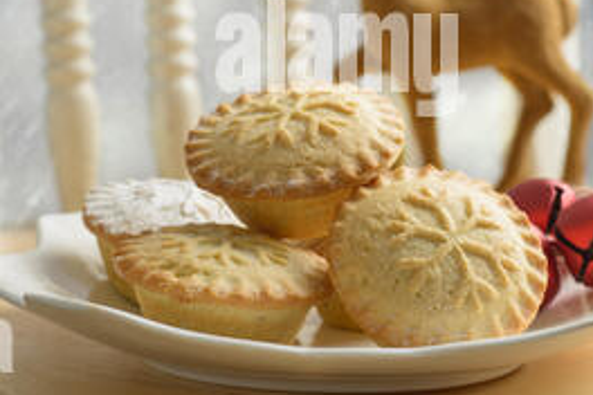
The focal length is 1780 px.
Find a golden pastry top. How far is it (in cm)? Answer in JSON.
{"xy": [436, 259], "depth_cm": 48.2}
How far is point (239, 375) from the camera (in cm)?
47.8
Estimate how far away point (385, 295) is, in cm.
48.0
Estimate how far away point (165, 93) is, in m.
0.747
